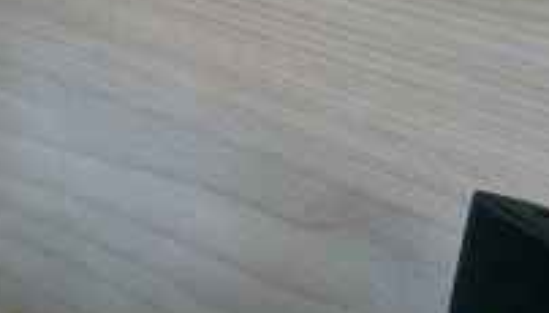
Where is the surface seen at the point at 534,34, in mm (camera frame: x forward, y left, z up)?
(175, -67, 32)

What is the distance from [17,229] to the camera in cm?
12.6

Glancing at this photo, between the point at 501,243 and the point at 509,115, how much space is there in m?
0.073

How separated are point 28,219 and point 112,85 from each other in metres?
0.042

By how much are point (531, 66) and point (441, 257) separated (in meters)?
0.062

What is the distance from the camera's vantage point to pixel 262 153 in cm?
14.5

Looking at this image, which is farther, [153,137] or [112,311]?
[153,137]

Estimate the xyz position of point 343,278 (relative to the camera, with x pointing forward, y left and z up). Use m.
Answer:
(0.131, -0.014, -0.027)

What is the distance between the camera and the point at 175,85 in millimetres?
152

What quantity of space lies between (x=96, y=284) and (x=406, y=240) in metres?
0.069

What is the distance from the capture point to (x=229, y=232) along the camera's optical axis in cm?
13.3

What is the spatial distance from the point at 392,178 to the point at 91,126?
0.241 feet

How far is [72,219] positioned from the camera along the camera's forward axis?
129 millimetres

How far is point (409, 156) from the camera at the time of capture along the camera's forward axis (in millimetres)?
149

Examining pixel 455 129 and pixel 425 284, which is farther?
pixel 455 129

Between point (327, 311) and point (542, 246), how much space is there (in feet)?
0.169

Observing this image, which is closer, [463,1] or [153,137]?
[153,137]

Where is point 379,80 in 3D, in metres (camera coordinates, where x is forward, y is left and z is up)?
(0.160, -0.026, 0.019)

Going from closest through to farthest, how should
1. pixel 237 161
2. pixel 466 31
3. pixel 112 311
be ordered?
1. pixel 112 311
2. pixel 237 161
3. pixel 466 31

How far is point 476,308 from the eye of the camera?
0.099m

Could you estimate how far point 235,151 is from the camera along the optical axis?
0.144m

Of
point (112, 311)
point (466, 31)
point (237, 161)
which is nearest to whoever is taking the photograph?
point (112, 311)

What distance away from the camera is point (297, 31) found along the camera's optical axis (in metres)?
0.166
